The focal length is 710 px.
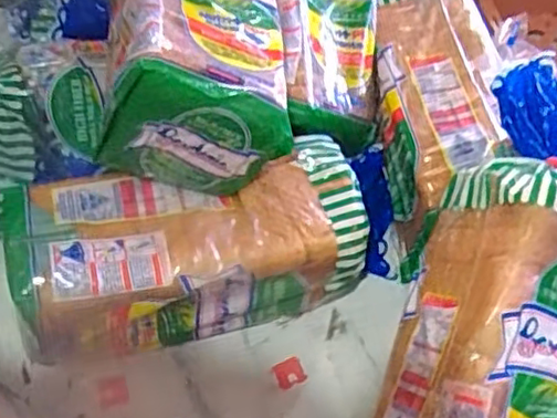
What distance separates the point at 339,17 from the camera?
2.037ft

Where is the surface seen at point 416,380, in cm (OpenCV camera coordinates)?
(9.8, 12.2, 50.3)

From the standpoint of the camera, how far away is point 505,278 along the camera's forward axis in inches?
18.54

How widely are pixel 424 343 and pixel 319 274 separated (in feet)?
0.323

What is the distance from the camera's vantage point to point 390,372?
0.533 meters

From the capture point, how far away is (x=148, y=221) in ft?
1.728

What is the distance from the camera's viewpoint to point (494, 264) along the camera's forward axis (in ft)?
1.578

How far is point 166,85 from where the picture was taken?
473mm

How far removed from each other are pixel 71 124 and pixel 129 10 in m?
0.104

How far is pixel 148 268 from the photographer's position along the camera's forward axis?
19.66 inches

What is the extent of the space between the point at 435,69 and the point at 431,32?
0.042 m

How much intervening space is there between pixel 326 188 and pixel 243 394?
17.7 cm

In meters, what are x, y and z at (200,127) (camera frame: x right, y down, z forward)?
(-0.054, -0.057, 0.492)

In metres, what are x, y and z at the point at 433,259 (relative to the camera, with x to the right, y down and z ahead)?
(0.120, 0.038, 0.541)

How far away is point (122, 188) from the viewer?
0.540m

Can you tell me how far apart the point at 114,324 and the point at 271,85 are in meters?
0.207

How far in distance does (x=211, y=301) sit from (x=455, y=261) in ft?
0.606

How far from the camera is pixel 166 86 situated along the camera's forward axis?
1.549 feet
